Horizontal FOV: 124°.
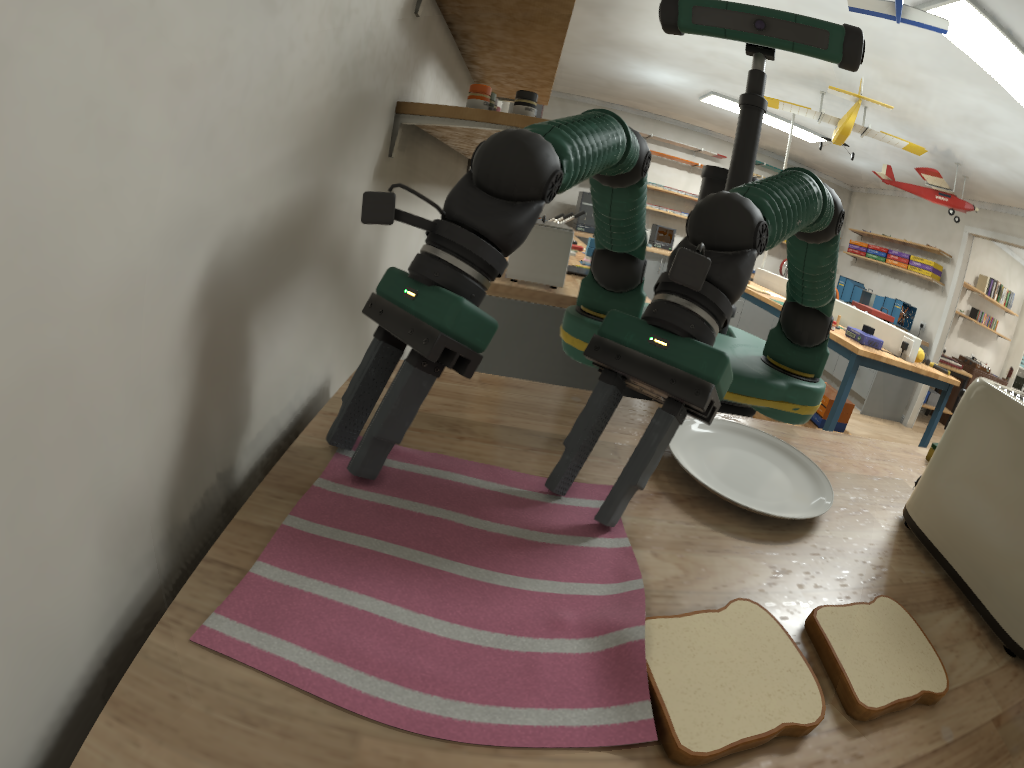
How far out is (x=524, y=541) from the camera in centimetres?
32.5

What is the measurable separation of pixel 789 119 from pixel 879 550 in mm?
4255

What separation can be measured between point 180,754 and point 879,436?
4.60m

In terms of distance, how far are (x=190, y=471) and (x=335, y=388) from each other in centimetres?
33.8

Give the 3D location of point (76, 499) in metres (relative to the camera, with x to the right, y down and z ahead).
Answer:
(-0.236, 0.063, 0.174)

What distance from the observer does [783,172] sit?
455 mm

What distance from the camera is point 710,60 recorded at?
8.205 feet

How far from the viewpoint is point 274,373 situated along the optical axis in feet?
1.40

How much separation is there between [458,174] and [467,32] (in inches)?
23.40

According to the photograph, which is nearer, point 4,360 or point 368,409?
point 4,360

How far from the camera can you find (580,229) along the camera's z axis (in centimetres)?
463.3

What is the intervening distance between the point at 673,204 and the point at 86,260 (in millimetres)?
5619

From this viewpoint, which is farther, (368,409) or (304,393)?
(304,393)

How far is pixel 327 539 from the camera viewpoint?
0.946 ft

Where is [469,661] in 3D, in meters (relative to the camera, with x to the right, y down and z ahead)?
(-0.023, 0.150, 0.224)

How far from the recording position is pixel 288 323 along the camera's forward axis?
0.44m

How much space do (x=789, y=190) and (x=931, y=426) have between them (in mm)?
2534

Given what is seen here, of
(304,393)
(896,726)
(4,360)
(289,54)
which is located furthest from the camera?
(304,393)

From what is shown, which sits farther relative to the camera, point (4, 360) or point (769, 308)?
point (769, 308)

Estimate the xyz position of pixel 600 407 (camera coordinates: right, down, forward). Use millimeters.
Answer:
(70, 19, 370)

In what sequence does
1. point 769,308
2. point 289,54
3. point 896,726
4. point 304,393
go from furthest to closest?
point 769,308
point 304,393
point 289,54
point 896,726

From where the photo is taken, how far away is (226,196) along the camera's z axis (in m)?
0.28

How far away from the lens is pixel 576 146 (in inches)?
14.78
